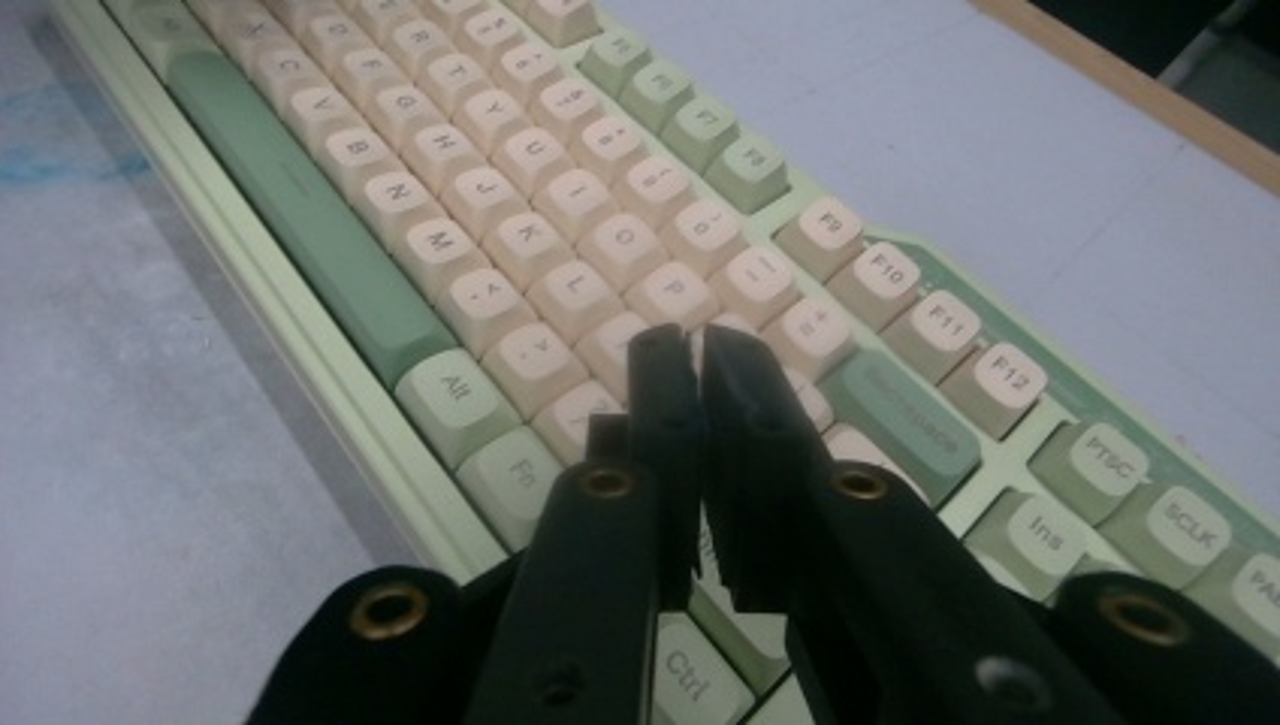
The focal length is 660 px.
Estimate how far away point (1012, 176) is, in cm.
26.7
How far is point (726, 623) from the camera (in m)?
0.11
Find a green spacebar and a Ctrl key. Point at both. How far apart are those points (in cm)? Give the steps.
Green spacebar: at (378, 309), depth ≈ 14.2 cm
Ctrl key: at (698, 690), depth ≈ 11.1 cm
Difference in the image plane ≈ 9.5 cm
Depth difference = 14.2 - 11.1 = 3.1 cm
Distance = sqrt(difference in the image plane^2 + depth difference^2) = sqrt(9.5^2 + 3.1^2) = 10.0 cm
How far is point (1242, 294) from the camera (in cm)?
25.1
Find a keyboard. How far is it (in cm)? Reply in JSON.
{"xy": [478, 194], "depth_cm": 16.3}
